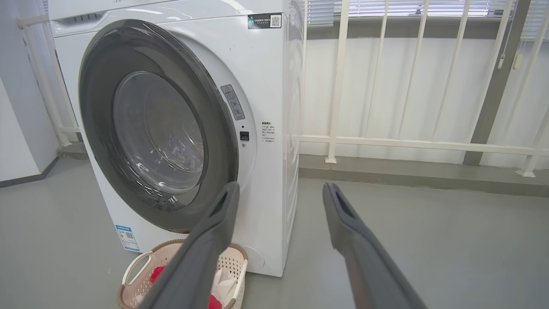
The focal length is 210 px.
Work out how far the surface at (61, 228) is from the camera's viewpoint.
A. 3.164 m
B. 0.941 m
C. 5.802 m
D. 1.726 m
B
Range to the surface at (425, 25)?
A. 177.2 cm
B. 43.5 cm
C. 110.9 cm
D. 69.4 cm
C
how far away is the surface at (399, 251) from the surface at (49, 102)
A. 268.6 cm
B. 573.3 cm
A
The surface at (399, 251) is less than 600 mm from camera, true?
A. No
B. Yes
A
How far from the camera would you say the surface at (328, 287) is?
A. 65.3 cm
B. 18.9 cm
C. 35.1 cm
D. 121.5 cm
A
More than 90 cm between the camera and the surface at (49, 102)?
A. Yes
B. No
A
